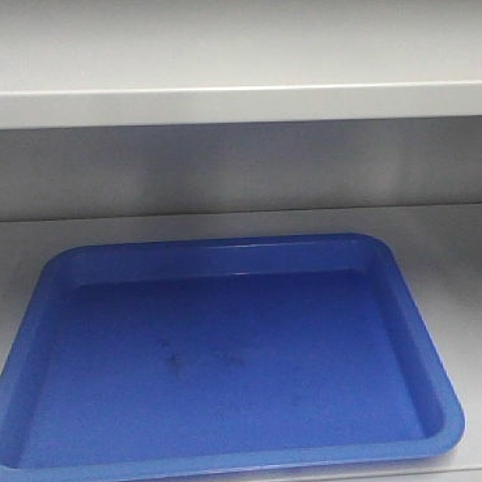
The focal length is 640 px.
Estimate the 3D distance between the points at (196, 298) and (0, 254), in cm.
23.2
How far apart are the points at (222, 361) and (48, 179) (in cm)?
32.7
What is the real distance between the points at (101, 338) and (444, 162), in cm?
43.3
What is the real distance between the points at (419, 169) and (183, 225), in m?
0.28
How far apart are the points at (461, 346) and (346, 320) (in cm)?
10.2
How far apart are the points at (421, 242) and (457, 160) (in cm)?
12.2
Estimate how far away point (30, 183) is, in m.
0.73
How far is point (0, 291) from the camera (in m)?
0.62
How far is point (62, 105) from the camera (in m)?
0.31
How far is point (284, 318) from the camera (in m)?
0.58
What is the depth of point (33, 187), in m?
0.74
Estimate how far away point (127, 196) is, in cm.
74.9
